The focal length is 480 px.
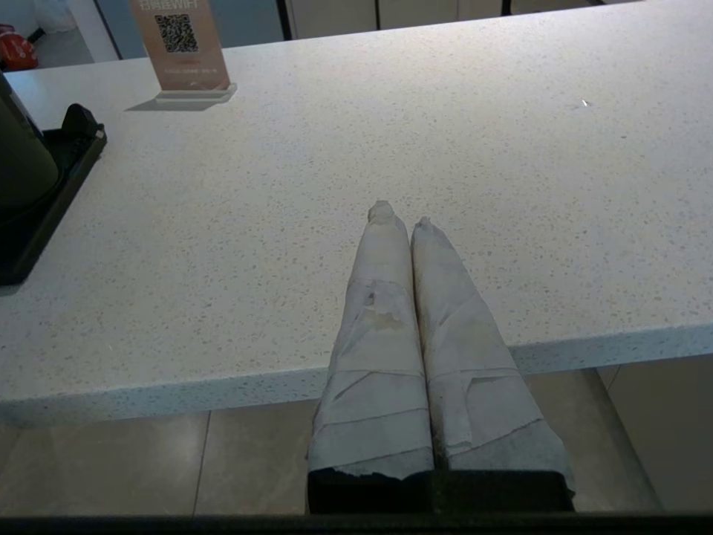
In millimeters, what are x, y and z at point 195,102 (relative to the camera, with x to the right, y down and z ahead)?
(-200, -205, 596)

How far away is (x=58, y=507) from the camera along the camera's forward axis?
3.573 ft

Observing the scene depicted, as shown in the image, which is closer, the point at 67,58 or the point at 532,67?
the point at 532,67

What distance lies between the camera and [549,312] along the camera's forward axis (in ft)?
1.106

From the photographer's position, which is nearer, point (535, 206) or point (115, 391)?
point (115, 391)

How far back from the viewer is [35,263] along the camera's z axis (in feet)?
1.364

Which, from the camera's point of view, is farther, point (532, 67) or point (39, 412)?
point (532, 67)

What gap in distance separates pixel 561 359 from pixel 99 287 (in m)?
0.364

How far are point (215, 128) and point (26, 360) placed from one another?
314mm

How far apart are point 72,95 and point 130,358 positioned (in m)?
0.479

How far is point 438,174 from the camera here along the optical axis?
455mm

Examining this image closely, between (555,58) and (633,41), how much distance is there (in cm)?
11.5

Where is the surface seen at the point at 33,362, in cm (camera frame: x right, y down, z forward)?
(-23.3, 6.8, 34.4)

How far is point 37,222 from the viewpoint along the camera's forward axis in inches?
17.05

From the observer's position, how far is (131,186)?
483 millimetres

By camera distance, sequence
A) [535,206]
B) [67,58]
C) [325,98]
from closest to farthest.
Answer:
[535,206], [325,98], [67,58]

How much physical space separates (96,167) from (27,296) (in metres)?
0.183

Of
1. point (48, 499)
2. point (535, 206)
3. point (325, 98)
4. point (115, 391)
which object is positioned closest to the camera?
point (115, 391)

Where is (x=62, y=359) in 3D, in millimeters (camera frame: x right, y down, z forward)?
(-211, 66, 344)

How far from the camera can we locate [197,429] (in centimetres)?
117.4

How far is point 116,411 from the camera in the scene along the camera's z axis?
13.27 inches

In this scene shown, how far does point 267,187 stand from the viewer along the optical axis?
1.515 feet

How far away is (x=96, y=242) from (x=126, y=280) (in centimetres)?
6.7
